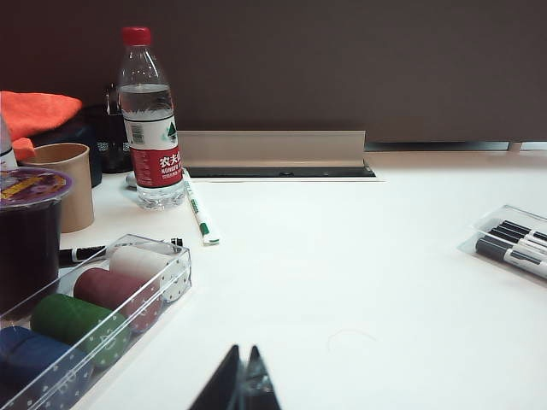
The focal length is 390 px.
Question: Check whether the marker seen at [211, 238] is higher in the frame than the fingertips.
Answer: yes

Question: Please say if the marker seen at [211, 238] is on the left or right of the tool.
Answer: left

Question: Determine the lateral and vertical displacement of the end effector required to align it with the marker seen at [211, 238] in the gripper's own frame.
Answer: 7.5 cm left and 17.6 cm down

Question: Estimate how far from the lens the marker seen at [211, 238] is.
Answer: 45.7 cm

